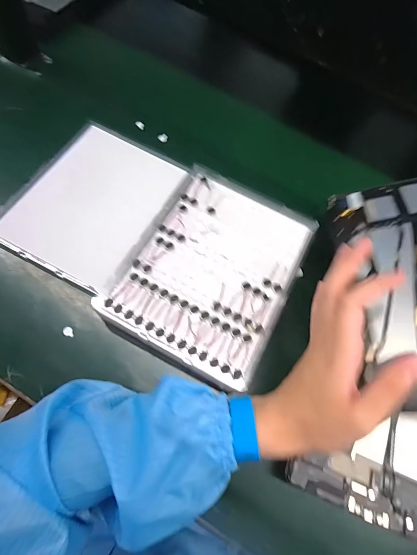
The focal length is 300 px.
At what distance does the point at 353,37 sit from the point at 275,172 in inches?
11.85

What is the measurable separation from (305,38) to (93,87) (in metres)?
0.399

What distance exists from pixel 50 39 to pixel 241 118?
333 millimetres

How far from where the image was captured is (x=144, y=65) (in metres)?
0.513

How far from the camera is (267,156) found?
477 millimetres

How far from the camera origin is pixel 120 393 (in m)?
0.287

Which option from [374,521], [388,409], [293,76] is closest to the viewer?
[388,409]

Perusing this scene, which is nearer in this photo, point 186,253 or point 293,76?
point 186,253

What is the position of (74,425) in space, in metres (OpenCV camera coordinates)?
(-0.113, 0.125, 0.253)

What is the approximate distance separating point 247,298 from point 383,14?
21.54 inches

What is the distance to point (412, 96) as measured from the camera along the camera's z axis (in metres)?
0.534

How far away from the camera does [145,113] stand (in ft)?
1.722

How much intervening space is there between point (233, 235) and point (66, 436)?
0.824 ft

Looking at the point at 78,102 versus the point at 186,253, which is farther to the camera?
the point at 78,102

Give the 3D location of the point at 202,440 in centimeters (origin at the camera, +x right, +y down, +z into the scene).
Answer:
(-0.5, 12.2, 22.4)

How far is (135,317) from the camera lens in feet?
0.991

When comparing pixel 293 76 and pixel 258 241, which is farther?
pixel 293 76

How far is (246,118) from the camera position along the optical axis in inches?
18.35

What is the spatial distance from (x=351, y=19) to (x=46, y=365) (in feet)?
2.318

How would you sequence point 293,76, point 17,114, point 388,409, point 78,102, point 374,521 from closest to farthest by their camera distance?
point 388,409 < point 374,521 < point 17,114 < point 78,102 < point 293,76

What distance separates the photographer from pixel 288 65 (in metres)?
0.599

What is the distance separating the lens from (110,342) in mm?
332

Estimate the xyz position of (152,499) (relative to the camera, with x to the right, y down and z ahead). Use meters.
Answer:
(-0.039, 0.154, 0.207)
